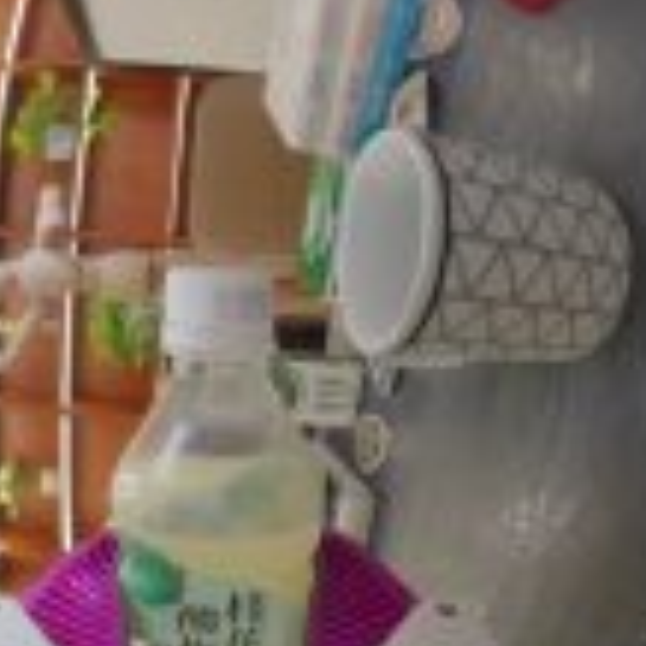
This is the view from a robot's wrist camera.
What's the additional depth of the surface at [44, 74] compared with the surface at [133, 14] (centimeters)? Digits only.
97.0
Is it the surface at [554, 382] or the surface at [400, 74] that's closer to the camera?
surface at [554, 382]
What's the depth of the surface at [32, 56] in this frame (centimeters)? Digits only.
203.4
